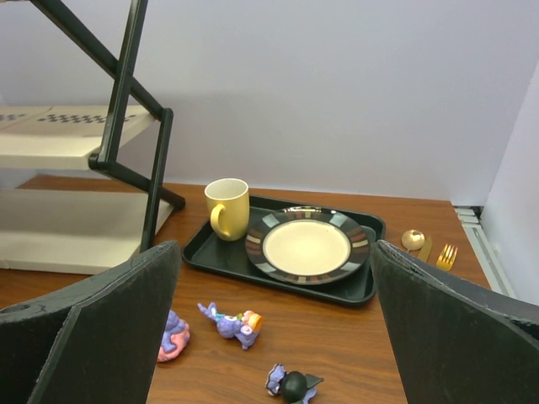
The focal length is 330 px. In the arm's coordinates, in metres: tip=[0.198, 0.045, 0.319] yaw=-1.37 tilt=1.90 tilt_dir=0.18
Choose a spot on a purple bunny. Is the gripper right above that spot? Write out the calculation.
Purple bunny: pixel (242, 326)
Spot straight below the gripper: below the image
Gap right in the image: about -0.058 m
Gap up in the image: about 0.175 m
Image right, in the arm's axes = (cos(yaw), sin(yaw)) = (cos(-1.37), sin(-1.37)) = (0.199, -0.980)
Image up, in the arm's axes = (-sin(yaw), cos(yaw)) = (0.980, 0.199)
Move = gap right * image right + gap up * image up = -0.058 * (0.199, -0.980) + 0.175 * (0.980, 0.199) = (0.160, 0.092) m
New position = tip + move = (0.198, 0.045) + (0.160, 0.092) = (0.358, 0.137) m
Length of the move = sqrt(0.160^2 + 0.092^2) = 0.185 m
Lined up (within 0.02 m)? 0.185 >= 0.02, so no
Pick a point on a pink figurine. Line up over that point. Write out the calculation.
Pink figurine: pixel (177, 336)
Spot straight below the gripper: below the image
Gap right in the image: about -0.145 m
Gap up in the image: about 0.167 m
Image right, in the arm's axes = (cos(yaw), sin(yaw)) = (cos(-1.37), sin(-1.37)) = (0.199, -0.980)
Image up, in the arm's axes = (-sin(yaw), cos(yaw)) = (0.980, 0.199)
Move = gap right * image right + gap up * image up = -0.145 * (0.199, -0.980) + 0.167 * (0.980, 0.199) = (0.135, 0.175) m
New position = tip + move = (0.198, 0.045) + (0.135, 0.175) = (0.333, 0.220) m
Length of the move = sqrt(0.135^2 + 0.175^2) = 0.221 m
Lined up before moving (within 0.02 m)? 0.221 >= 0.02, so no
